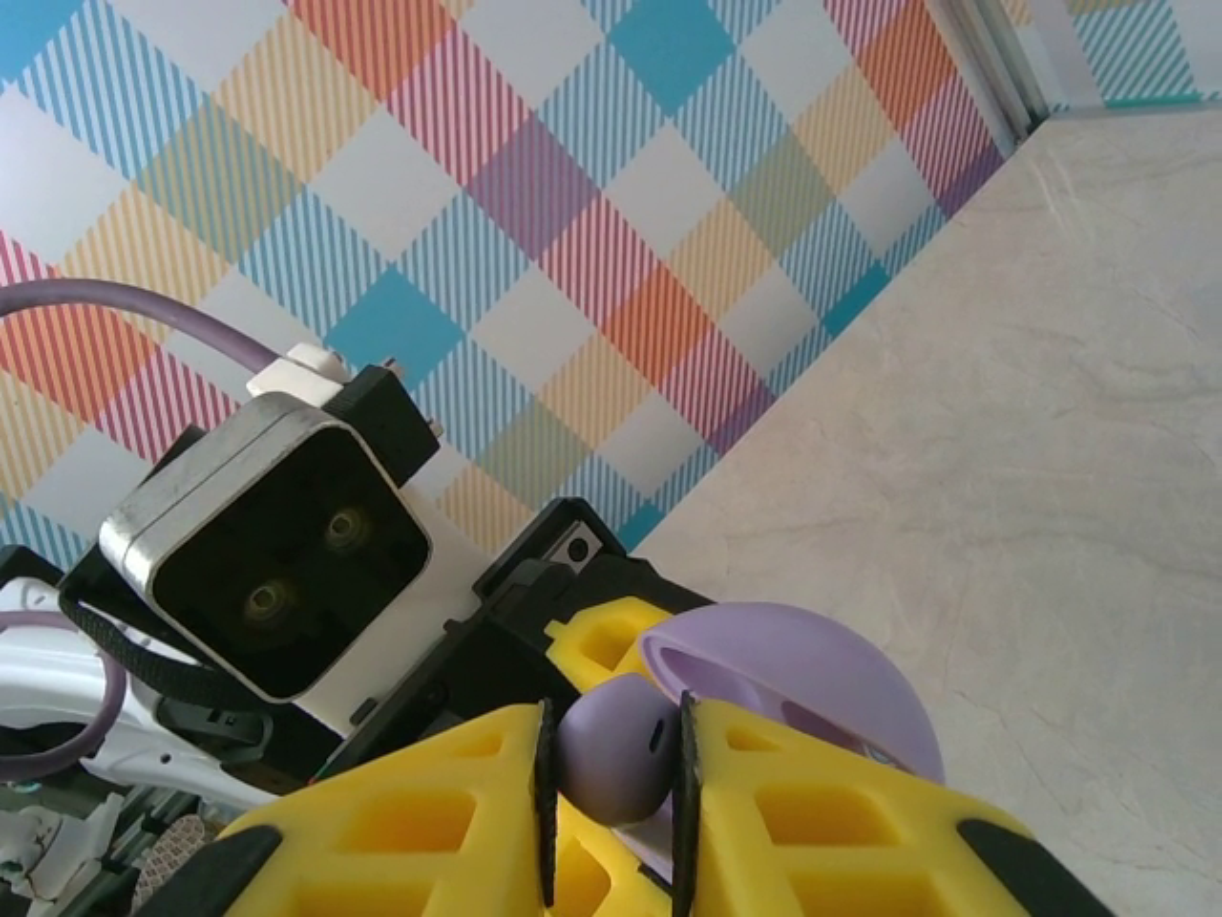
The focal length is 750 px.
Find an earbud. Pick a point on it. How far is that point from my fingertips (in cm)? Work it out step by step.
Where the fingertips would meet: at (613, 744), depth ≈ 9.3 cm
Earbud: at (617, 736), depth ≈ 8.1 cm
Forward = object depth - fingertip depth = 8.1 - 9.3 = -1.2 cm
Right of the fingertips ≈ 0.0 cm
Down from the fingertips ≈ -0.5 cm
Straight-line distance = √(forward² + right² + down²) = √((-1.2)² + 0.0² + (-0.5)²) = 1.3 cm
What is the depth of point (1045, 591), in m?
0.434
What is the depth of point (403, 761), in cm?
7.4
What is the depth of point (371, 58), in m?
0.573
